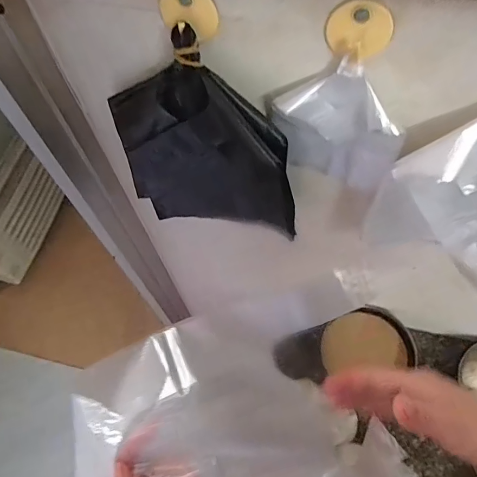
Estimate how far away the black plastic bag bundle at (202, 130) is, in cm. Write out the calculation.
Edge pixels: (153, 75), (292, 238)
Real span ≈ 23.5 cm
Apparent span = √((292 - 153)² + (238 - 75)²) = 214 px
Focal length ≈ 400 px
Distance from the camera = focal length · real span / apparent span = 400 · 23.5 / 214 = 43.9 cm
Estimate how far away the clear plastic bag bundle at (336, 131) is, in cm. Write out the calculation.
Edge pixels: (306, 81), (374, 188)
Real span ≈ 12.6 cm
Apparent span = √((374 - 306)² + (188 - 81)²) = 127 px
Distance from the camera = focal length · real span / apparent span = 400 · 12.6 / 127 = 39.7 cm
